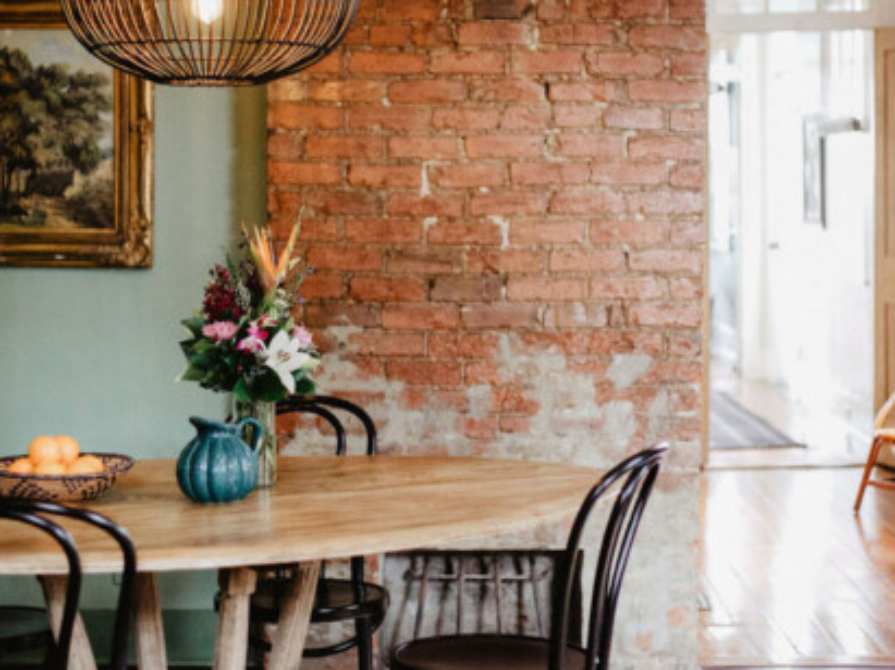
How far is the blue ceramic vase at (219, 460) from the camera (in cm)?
266.4
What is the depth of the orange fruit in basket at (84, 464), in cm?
271.3
